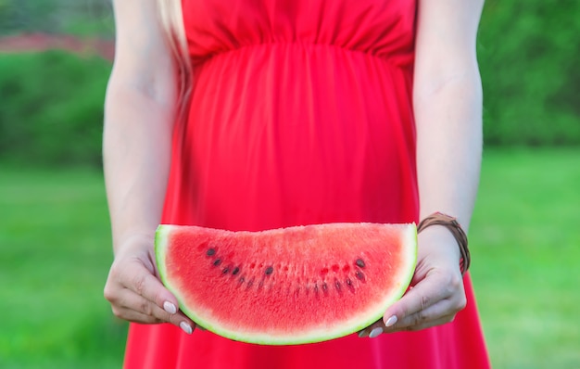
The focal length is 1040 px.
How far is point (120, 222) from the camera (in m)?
1.156
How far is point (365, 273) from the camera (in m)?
1.122
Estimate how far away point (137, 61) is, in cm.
124.6
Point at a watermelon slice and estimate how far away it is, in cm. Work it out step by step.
Position in the image: (287, 277)
Opposite edges: (161, 279), (411, 275)
Size in pixels = √((411 - 161)² + (279 - 275)²) = 250 px
Physical size ≈ 26.5 cm
Depth = focal length · physical size / size in pixels = 1040 · 26.5 / 250 = 110.2 cm
